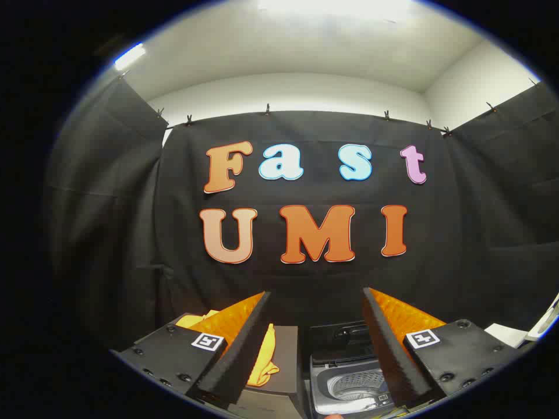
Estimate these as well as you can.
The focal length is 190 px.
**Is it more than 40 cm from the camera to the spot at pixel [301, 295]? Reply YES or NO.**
YES

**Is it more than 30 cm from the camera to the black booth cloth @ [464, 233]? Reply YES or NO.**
YES

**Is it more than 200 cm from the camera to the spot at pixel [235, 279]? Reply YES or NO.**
NO

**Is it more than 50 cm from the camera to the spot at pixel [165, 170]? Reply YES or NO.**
YES

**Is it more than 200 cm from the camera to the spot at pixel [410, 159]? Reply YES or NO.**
NO

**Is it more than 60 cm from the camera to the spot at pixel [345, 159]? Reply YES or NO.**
YES

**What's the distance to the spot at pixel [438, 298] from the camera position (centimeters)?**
approximately 76.3 cm

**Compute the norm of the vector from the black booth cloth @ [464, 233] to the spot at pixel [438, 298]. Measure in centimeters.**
approximately 56.5 cm

